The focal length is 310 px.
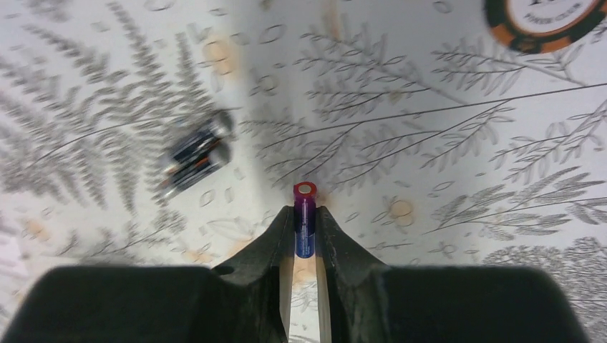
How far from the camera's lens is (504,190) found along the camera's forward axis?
13.9cm

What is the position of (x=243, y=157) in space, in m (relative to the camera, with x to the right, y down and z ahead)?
(-0.030, -0.008, 0.149)

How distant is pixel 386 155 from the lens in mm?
138

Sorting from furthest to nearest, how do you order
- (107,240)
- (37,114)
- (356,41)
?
(107,240)
(37,114)
(356,41)

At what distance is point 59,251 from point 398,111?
233mm

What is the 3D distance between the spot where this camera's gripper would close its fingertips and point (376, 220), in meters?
0.037

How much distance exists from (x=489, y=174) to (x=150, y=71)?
15.5 centimetres

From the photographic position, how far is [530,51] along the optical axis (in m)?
0.107

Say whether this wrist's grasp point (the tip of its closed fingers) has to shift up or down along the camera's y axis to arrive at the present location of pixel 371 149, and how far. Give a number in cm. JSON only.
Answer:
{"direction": "up", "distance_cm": 3.0}

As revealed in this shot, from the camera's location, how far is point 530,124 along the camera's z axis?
0.122m

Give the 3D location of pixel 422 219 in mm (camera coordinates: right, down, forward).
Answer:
(57, 22, 153)

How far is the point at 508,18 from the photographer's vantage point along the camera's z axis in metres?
0.105

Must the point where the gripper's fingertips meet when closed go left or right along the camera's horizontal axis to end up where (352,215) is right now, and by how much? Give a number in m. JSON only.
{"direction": "right", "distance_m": 0.024}

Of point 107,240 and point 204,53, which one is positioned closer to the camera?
point 204,53

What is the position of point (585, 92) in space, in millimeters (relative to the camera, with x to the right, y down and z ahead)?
(104, -31, 114)

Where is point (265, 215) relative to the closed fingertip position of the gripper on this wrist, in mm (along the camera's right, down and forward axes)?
(-21, 3, 16)

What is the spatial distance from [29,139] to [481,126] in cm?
22.1

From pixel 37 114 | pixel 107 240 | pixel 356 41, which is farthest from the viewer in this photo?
pixel 107 240

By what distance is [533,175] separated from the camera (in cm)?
13.3

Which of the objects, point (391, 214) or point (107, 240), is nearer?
point (391, 214)

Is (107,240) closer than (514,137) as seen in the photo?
No

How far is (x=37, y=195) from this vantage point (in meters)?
0.182

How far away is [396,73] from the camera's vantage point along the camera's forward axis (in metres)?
0.120

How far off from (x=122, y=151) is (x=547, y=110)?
19.2 centimetres

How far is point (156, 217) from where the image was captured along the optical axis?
0.178 m

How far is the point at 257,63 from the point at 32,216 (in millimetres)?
182

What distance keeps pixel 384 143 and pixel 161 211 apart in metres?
0.128
